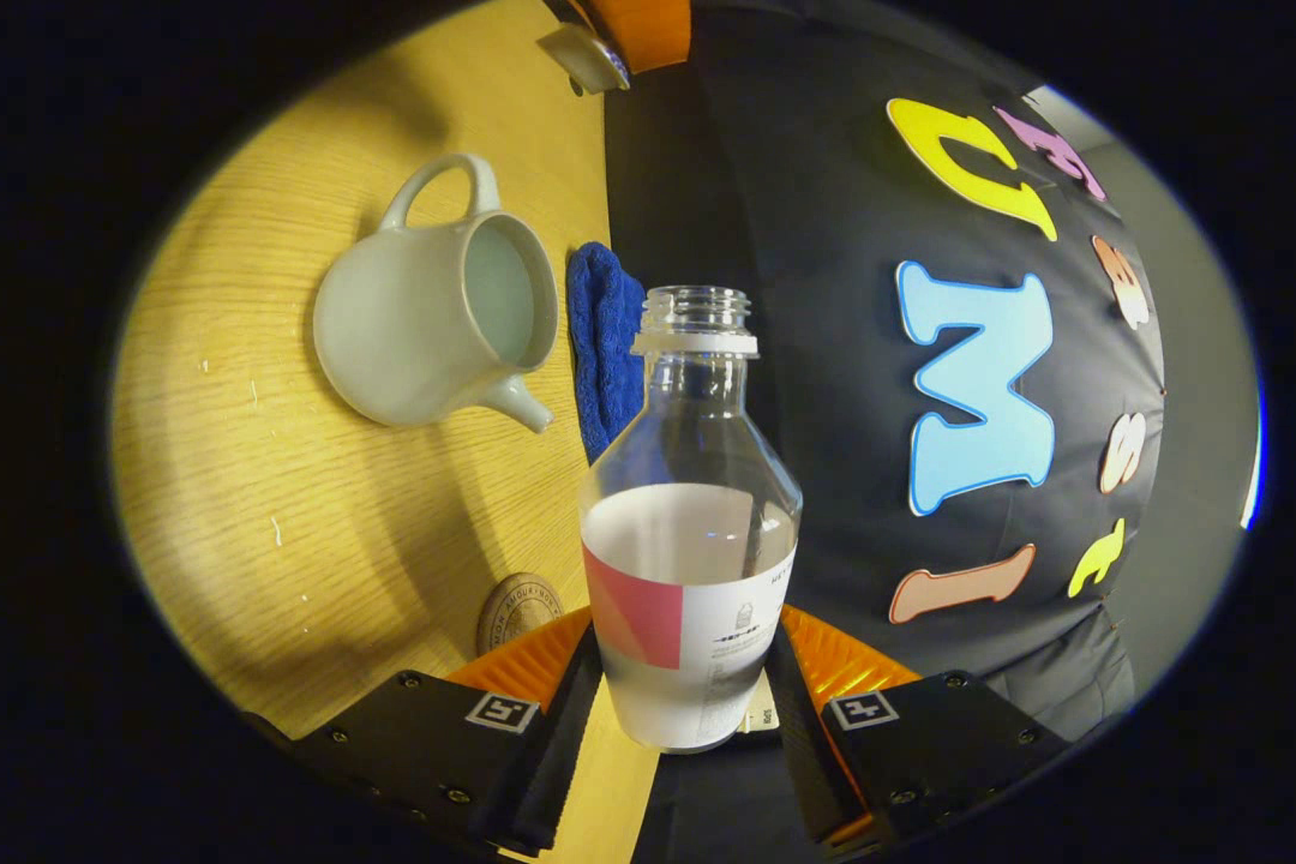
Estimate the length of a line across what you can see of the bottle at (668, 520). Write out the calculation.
Physical size ≈ 5.3 cm
Edges: (580, 528), (800, 509)
Size in the image = √((800 - 580)² + (528 - 509)²) = 221 px
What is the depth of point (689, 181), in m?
0.362
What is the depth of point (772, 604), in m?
0.088
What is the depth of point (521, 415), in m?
0.123
